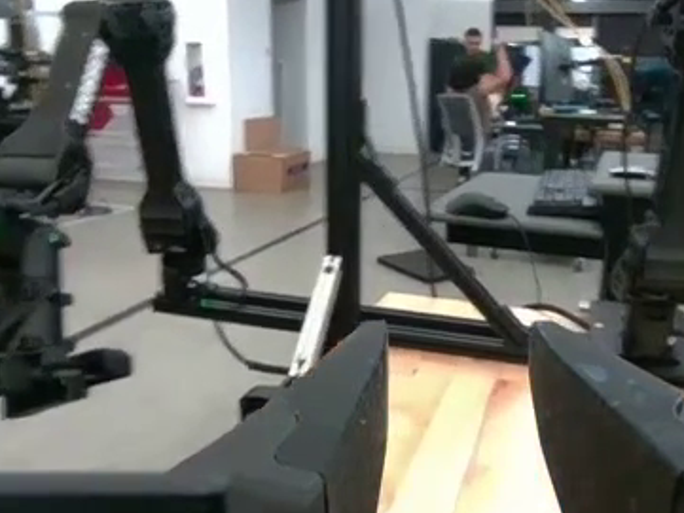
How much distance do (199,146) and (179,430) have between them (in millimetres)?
3762

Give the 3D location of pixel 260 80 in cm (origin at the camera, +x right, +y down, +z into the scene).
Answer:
(-71.2, -158.1, 554.6)

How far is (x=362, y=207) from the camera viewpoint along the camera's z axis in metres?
0.745

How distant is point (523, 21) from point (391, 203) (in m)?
4.852

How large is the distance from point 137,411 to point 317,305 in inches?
69.79

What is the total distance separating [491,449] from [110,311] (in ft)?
9.616

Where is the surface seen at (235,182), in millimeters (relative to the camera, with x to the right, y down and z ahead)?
(-914, -655, 5516)

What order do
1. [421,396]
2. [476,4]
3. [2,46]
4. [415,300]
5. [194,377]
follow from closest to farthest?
[421,396], [415,300], [194,377], [2,46], [476,4]

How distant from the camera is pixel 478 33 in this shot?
16.449ft

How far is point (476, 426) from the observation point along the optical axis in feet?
1.918

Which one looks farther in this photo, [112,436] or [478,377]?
[112,436]

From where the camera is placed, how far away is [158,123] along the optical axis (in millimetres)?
735

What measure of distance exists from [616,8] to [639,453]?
537.9cm

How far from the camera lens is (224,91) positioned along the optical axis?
5.289 metres

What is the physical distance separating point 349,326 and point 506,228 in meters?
0.483

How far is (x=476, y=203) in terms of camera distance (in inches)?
47.62

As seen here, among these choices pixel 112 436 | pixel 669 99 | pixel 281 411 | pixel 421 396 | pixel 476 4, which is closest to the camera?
pixel 281 411

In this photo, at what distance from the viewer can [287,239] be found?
4285mm

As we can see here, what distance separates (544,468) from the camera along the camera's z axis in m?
0.516

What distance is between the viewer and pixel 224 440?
67 mm

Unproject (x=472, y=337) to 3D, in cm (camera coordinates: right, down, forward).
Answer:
(16.2, 10.0, 74.5)

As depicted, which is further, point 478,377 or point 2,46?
point 2,46

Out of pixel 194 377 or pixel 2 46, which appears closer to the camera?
pixel 194 377
